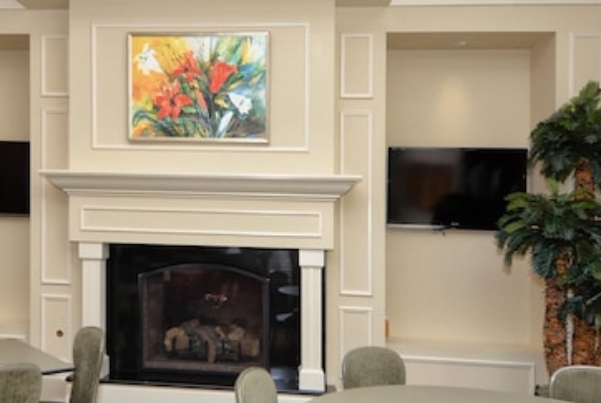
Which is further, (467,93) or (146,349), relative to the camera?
(467,93)

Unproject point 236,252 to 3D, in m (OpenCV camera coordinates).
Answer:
(-0.49, 0.39, 4.55)

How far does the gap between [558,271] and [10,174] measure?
14.0 ft

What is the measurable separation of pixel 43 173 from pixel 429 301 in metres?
3.31

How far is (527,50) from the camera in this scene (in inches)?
211

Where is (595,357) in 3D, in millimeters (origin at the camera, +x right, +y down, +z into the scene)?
(1806, 976, 3997)

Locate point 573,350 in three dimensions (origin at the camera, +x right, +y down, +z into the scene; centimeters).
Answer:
(171, 96, 407)

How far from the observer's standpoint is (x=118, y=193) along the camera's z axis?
4.37m

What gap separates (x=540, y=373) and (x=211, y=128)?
3.10 m

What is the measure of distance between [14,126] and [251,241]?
2.54 metres

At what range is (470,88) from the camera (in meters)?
5.37

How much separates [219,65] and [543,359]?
328 centimetres

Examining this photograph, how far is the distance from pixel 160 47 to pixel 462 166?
2553mm

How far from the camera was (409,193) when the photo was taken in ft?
16.7

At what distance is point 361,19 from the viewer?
4800 mm

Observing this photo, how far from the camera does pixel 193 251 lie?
4548mm

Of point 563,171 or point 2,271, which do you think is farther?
point 2,271

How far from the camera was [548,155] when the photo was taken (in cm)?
425

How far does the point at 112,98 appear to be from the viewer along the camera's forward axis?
14.5 feet

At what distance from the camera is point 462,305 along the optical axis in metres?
5.27
